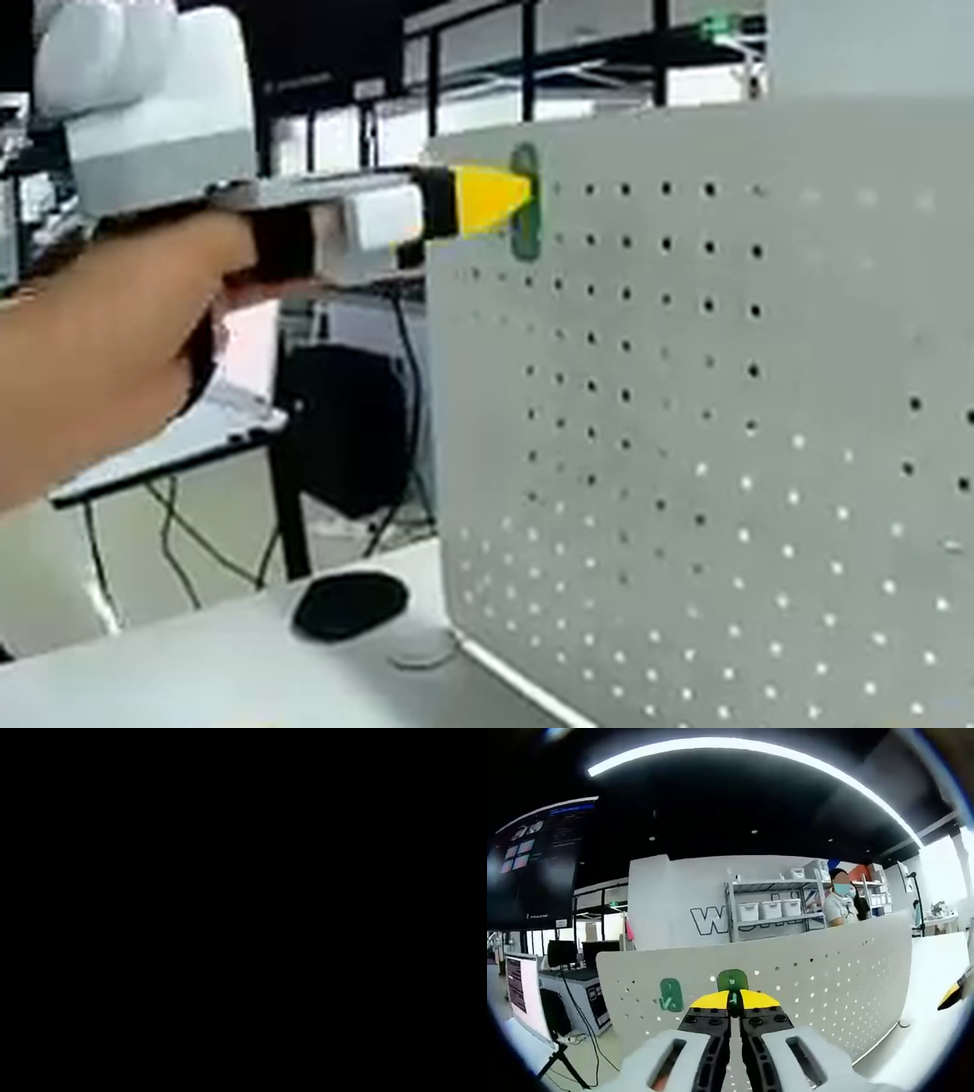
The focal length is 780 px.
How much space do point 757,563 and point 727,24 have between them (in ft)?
13.092

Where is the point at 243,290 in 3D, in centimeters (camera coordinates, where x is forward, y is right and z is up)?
(28.4, -9.2, 2.8)

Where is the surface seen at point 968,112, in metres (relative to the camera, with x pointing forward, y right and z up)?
(0.224, 0.165, 0.089)

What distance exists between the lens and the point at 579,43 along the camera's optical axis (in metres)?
4.395

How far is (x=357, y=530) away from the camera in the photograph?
2.699 metres

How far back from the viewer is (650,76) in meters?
4.100

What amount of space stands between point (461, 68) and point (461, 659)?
4931 millimetres

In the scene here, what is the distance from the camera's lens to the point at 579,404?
1.377 feet

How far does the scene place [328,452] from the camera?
2.707 metres

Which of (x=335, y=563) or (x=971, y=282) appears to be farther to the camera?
(x=335, y=563)

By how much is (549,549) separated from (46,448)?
30.8 cm

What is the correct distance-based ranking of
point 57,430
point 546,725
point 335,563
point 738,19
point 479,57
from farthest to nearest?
point 479,57 → point 738,19 → point 335,563 → point 546,725 → point 57,430

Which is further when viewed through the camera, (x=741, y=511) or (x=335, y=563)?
(x=335, y=563)

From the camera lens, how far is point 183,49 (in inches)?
8.96

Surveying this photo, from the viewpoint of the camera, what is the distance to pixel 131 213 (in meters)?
0.247

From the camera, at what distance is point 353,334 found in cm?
295.6

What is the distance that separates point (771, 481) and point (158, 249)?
0.856 ft

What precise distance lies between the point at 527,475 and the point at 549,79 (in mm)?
4479

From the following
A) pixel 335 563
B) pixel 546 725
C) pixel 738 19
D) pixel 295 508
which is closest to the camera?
pixel 546 725

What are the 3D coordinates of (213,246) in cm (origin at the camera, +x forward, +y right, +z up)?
(24.6, -9.1, 3.9)

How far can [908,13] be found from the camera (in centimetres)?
231.4

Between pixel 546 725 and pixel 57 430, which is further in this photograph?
pixel 546 725

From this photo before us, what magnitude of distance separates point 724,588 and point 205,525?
268.9cm
